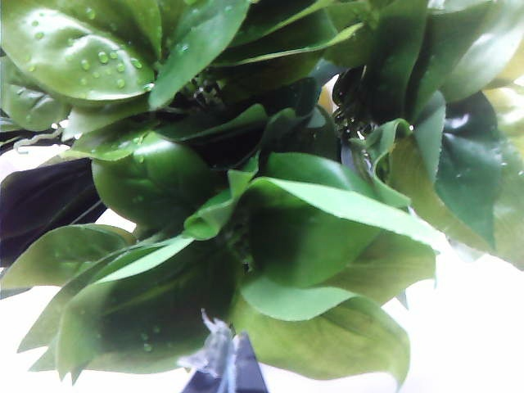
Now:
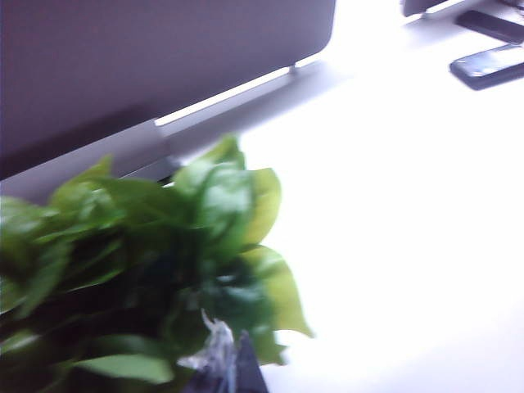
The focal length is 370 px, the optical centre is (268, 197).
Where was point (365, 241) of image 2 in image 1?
out of view
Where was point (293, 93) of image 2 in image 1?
out of view
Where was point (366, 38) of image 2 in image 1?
out of view
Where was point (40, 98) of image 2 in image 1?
out of view
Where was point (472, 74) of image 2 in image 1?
out of view
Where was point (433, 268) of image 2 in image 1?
out of view
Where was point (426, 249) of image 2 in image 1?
out of view
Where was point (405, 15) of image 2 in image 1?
out of view
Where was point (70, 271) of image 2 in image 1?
[244, 37]
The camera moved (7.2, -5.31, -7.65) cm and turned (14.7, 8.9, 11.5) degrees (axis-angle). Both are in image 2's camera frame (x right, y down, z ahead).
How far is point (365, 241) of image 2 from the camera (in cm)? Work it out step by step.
Same point in image 1: out of view, so can't triangulate
Estimated depth ≈ 51.0 cm
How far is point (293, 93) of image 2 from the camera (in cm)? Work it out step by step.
Same point in image 1: out of view, so can't triangulate
Estimated depth ≈ 74.0 cm
